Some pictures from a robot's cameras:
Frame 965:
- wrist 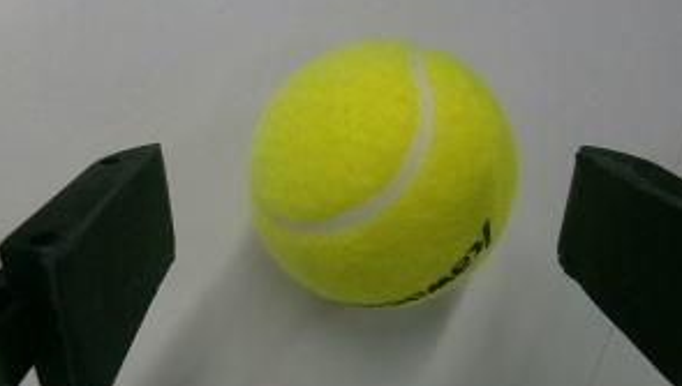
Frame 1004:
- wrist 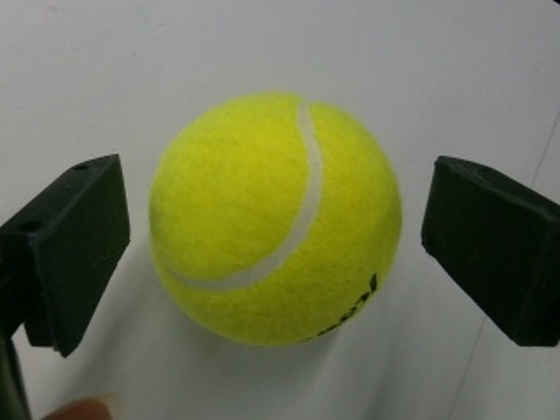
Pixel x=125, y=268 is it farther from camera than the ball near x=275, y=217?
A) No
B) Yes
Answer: B
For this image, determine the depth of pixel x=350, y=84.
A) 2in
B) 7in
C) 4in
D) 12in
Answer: B
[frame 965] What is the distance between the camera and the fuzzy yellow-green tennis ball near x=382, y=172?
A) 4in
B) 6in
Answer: A
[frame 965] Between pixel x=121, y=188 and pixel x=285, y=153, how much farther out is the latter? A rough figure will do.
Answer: 1in.
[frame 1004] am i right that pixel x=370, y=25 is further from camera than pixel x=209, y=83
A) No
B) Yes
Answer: B
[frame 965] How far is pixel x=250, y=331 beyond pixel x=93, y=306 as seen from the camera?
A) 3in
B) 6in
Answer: A
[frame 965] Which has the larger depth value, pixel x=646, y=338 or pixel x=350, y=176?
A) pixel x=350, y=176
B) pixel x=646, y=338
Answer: A
